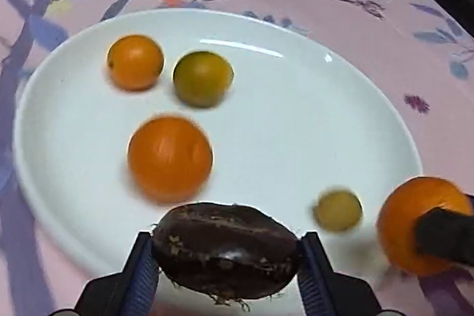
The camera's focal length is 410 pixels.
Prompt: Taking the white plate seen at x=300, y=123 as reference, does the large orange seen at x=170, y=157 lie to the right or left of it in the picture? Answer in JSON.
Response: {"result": "left"}

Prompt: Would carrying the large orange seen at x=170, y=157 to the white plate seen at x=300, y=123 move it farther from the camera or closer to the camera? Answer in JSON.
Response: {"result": "farther"}

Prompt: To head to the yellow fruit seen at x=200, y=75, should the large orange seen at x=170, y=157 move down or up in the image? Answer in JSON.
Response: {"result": "up"}

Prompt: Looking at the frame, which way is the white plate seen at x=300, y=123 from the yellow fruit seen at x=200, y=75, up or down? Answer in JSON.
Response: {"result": "down"}

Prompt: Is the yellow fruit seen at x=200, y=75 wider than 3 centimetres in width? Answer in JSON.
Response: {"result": true}

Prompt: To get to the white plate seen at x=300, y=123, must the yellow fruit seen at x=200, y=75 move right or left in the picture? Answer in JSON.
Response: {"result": "right"}

